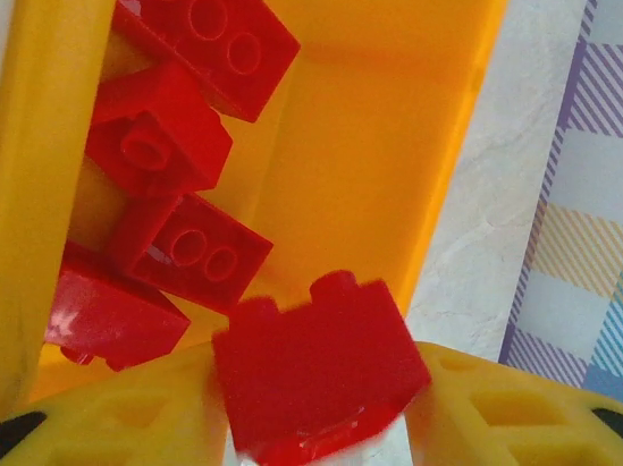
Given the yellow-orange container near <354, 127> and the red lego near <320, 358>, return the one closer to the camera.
the red lego
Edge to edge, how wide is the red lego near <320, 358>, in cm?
2.0 centimetres
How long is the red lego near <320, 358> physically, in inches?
1.2 inches
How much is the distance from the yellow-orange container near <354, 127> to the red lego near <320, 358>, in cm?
9.9 centimetres
